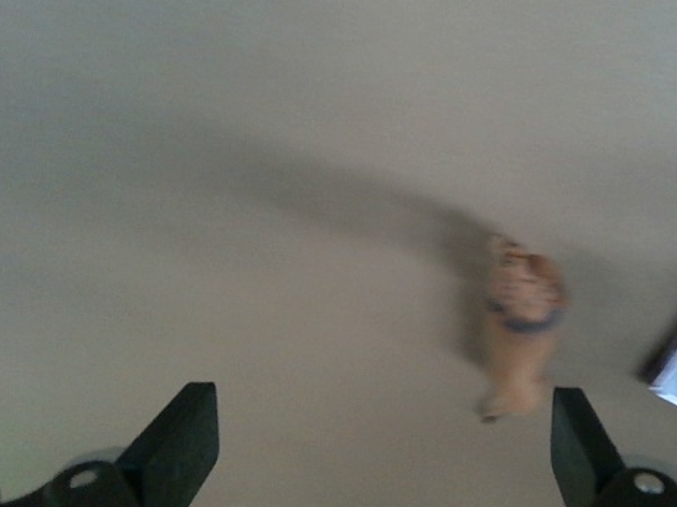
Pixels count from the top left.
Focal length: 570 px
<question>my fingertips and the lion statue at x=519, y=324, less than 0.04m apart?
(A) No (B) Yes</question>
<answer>(A) No</answer>
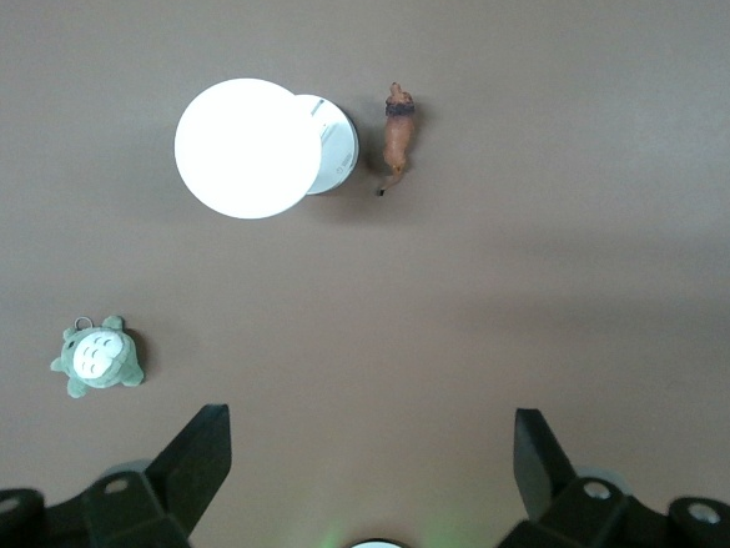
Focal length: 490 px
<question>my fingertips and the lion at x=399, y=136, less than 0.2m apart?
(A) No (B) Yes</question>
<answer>(A) No</answer>
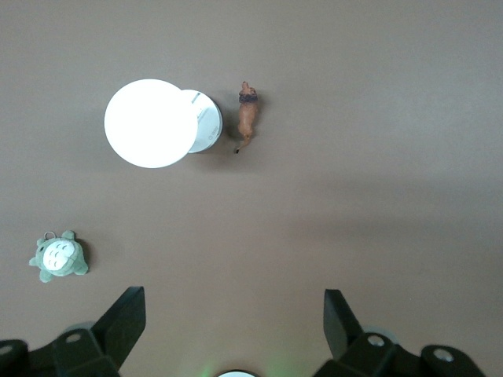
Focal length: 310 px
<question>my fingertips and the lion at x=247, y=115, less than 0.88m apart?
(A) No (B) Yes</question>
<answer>(B) Yes</answer>
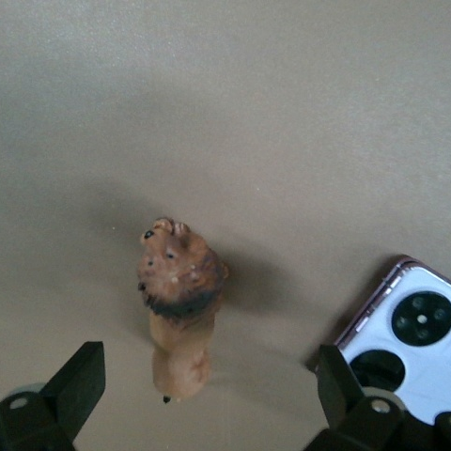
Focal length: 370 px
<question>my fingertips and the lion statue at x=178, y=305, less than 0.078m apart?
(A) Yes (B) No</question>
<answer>(A) Yes</answer>
